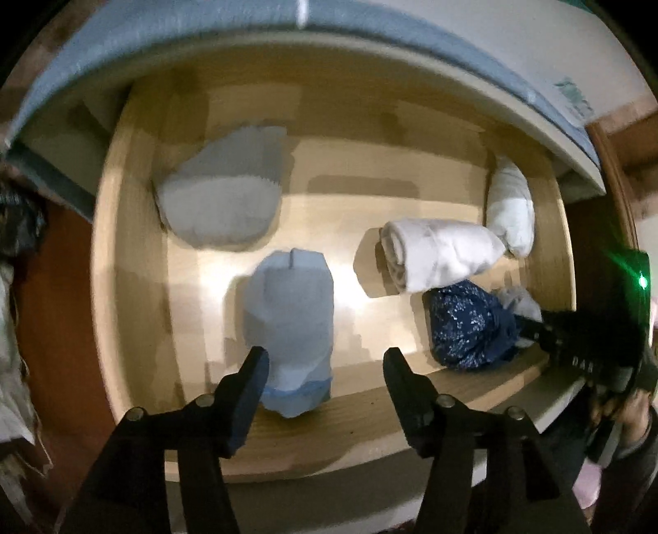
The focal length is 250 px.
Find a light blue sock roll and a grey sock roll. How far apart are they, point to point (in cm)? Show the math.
Light blue sock roll: at (292, 320), depth ≈ 13.9 cm
Grey sock roll: at (222, 197), depth ≈ 13.6 cm
Gap in the image plane ≈ 8.4 cm
Depth gap = 13.9 - 13.6 = 0.3 cm
Distance = √(gap in the image plane² + depth gap²) = √(8.4² + 0.3²) = 8.4 cm
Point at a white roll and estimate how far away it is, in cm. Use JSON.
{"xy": [439, 254], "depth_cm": 15.2}
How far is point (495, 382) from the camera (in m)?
0.144
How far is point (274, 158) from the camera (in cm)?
14.5
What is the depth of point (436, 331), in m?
0.195
